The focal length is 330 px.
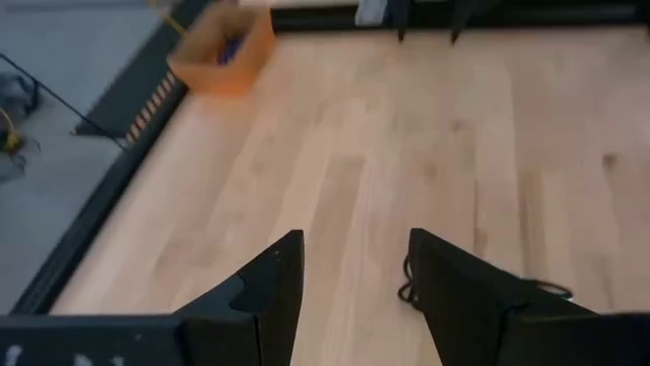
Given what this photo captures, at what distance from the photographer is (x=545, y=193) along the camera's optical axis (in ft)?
1.232

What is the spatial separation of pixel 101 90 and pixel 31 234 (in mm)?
1038

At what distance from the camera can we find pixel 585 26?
0.509 metres

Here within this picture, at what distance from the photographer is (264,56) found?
0.600 m

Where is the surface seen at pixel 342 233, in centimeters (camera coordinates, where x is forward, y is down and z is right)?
(39.4, 5.6, 1.8)

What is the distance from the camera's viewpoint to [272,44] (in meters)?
0.625

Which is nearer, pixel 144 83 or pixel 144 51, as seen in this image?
pixel 144 83

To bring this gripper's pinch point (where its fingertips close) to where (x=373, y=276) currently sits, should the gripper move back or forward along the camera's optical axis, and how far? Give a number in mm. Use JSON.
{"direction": "forward", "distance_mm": 249}

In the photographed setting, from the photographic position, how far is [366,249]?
0.377m

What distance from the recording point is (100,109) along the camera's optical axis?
6.622 feet

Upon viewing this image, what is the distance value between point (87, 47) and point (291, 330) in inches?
126.92

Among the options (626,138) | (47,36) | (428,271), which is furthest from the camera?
(47,36)

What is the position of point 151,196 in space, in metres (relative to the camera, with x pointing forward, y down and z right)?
(0.476, 0.016, -0.256)

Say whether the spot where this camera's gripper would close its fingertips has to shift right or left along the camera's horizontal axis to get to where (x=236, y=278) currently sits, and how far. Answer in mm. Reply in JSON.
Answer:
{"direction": "left", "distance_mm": 29}

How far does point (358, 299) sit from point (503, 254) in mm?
161

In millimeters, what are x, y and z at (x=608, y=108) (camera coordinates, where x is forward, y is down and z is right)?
(423, -101, 366)

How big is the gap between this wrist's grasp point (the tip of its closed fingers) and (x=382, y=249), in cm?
27.5

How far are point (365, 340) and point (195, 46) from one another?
0.555 m

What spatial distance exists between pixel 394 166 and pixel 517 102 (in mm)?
199

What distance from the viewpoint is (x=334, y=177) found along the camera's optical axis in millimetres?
440

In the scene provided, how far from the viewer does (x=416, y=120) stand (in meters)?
0.468

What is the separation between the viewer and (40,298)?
0.393 metres

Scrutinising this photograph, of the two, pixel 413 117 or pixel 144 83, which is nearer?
pixel 413 117

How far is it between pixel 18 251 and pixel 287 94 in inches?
68.83

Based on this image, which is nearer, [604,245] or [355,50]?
[604,245]

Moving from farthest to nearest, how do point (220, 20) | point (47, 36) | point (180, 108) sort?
point (47, 36), point (220, 20), point (180, 108)

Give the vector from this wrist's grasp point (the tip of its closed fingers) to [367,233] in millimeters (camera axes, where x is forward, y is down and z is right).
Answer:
(279, 37, 36)
